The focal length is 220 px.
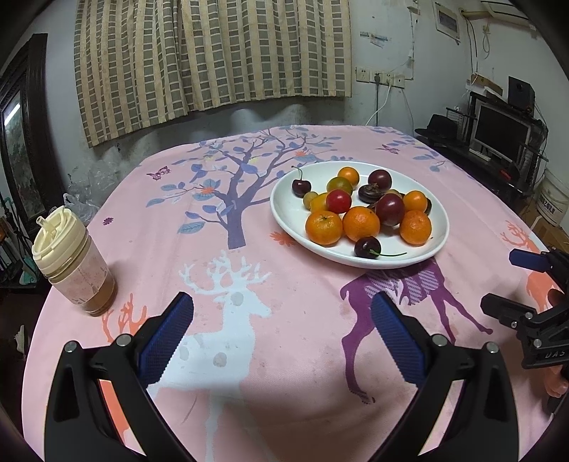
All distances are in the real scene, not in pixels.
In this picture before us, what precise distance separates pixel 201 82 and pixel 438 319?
1020 mm

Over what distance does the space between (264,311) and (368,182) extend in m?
0.27

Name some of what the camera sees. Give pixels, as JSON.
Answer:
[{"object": "lidded tumbler", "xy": [73, 263]}]

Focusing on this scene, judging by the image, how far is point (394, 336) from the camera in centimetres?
8.0

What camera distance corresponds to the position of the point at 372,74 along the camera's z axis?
894mm

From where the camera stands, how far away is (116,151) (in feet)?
2.98

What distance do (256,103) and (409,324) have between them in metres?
1.12

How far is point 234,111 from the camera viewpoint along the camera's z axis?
0.95 m

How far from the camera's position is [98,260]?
0.19 meters

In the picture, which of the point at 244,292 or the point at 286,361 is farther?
the point at 244,292

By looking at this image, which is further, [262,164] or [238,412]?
[262,164]

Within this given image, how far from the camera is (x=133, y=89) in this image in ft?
2.35

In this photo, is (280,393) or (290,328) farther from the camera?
(290,328)

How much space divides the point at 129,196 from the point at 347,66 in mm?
1016

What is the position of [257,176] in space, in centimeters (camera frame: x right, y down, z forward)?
(-4.7, -11.3, 41.7)

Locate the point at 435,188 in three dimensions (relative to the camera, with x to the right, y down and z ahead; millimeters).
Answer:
(305, -90, 348)

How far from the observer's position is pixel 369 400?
0.406ft

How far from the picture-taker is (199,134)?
98.1 centimetres
